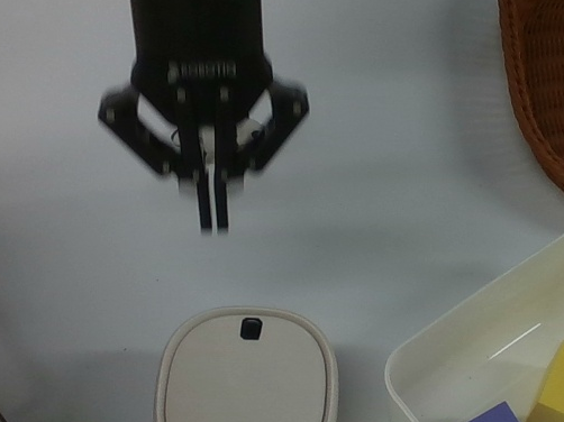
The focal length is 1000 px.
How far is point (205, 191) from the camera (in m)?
0.634
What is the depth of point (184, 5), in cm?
54.2
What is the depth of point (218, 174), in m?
0.627
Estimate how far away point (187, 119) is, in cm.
59.9
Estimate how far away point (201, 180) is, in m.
0.633
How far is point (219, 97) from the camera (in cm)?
59.1
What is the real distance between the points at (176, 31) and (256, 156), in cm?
10.2
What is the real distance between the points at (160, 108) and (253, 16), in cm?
8.2
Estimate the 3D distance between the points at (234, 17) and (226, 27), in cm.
0.7
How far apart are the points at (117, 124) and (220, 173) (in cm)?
7.0
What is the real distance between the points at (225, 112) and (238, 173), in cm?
4.8
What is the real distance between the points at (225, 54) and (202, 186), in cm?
10.1
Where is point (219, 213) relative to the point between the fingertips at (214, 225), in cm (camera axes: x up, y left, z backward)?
0.7, -0.6, 1.6
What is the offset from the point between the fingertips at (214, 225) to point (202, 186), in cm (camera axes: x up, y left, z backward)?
2.3, 0.3, 2.8
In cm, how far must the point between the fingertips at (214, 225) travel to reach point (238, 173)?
4.5
